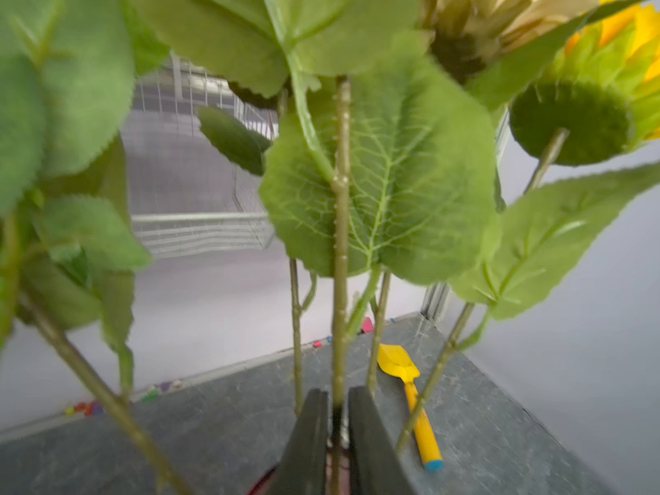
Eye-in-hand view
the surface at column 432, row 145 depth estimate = 0.067 m
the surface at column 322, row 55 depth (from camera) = 0.061 m
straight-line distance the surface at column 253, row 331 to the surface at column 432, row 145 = 0.459 m
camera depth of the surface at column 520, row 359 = 0.472 m
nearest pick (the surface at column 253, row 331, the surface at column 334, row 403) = the surface at column 334, row 403
